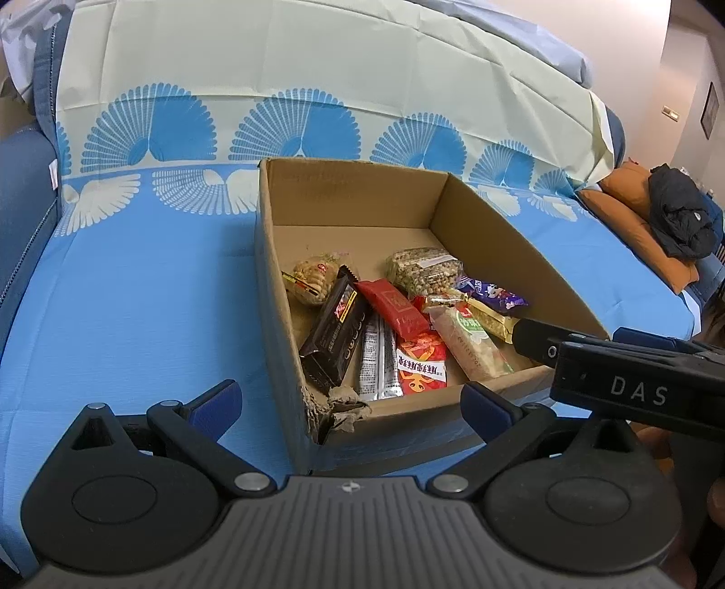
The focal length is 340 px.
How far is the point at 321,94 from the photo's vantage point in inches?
22.56

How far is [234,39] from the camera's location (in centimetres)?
44.5

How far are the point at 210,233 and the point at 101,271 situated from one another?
0.571 ft

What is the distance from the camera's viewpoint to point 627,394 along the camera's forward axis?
8.4cm

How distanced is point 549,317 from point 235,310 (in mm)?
349

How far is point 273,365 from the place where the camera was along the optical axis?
26.9 cm

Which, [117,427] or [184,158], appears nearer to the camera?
[117,427]

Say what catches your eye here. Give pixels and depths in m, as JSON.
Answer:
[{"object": "open cardboard box", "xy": [480, 213], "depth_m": 0.416}, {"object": "red packet", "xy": [394, 308], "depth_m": 0.321}, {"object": "black bar", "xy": [338, 329], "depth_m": 0.292}, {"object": "purple wrapper", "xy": [492, 292], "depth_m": 0.368}, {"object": "green-labelled pack", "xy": [471, 340], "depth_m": 0.308}, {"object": "orange cushion", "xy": [635, 227], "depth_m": 0.813}]

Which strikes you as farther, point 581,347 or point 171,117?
point 171,117

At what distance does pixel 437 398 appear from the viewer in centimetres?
17.4

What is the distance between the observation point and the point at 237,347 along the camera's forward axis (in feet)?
1.078

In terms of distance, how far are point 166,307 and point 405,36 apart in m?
0.700

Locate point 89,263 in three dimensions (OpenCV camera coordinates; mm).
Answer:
(-371, -56, 361)

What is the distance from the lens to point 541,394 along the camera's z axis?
23.9 cm

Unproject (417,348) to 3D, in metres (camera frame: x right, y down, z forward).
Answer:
(0.062, 0.044, 0.323)

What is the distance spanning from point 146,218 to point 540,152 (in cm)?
104.7

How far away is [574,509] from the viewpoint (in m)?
0.044

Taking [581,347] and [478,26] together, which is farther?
[478,26]
